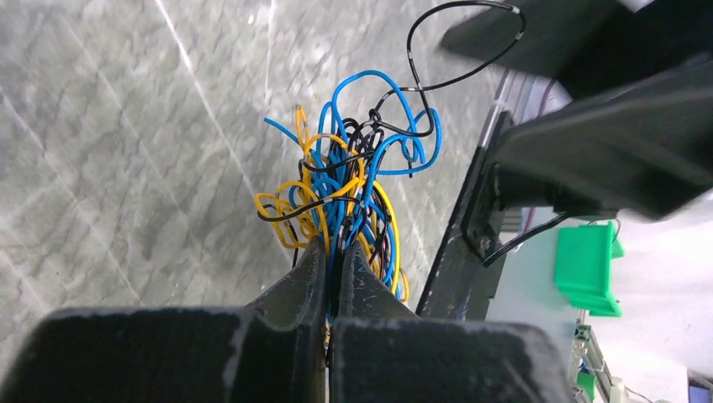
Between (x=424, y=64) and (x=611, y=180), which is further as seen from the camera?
(x=424, y=64)

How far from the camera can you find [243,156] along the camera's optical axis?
205 millimetres

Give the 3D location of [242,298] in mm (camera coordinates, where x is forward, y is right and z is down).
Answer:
(203, -63, 53)

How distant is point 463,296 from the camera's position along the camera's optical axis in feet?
1.244

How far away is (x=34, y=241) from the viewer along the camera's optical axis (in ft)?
0.459

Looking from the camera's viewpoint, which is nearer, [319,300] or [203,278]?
[319,300]

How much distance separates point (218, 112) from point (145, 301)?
10.2 cm

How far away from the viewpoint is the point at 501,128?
0.452 meters

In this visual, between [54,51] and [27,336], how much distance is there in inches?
4.45

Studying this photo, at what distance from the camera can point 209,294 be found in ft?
0.621

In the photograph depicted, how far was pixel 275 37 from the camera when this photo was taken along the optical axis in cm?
22.4

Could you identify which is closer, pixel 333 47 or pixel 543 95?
pixel 333 47

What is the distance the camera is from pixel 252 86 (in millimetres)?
211

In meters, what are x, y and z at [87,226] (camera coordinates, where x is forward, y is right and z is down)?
(0.152, -0.114, 0.010)

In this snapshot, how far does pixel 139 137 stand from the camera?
16.8 centimetres

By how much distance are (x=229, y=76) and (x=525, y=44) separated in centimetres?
15.7

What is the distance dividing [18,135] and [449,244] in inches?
12.84

